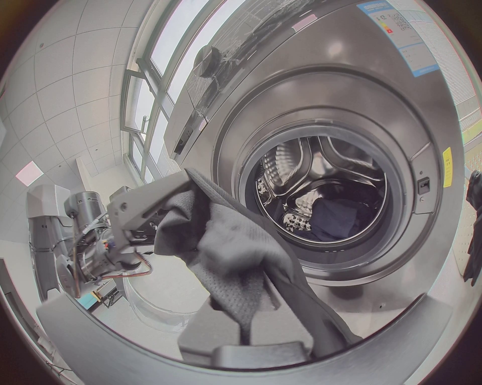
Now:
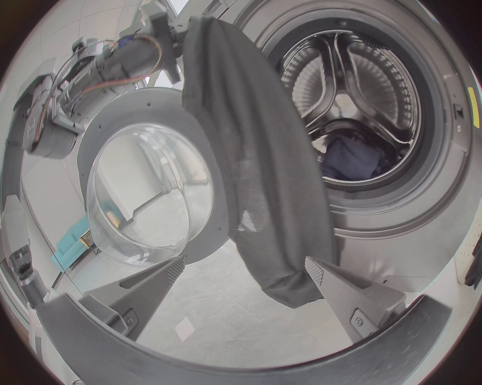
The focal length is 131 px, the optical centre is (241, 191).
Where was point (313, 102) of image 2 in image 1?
[295, 166]
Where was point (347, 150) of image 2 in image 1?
[328, 211]
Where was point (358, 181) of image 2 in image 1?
[339, 240]
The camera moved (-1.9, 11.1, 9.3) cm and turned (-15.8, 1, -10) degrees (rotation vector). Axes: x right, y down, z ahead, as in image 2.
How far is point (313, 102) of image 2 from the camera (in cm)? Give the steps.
In image 1: (295, 166)
Lens distortion: too large to triangulate
Depth by eye ~ 34.5 cm
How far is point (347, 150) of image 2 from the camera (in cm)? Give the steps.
In image 1: (328, 211)
Lens distortion: too large to triangulate
Depth by eye ~ 26.2 cm
